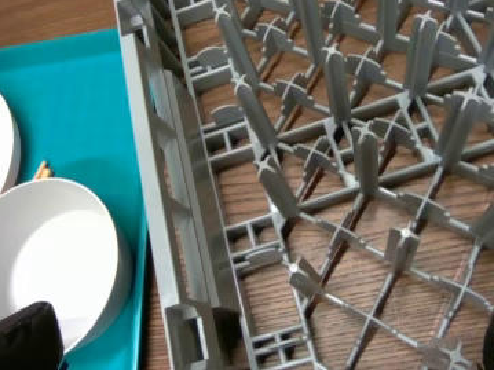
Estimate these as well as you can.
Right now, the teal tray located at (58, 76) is 37.4 cm from the gripper tips.
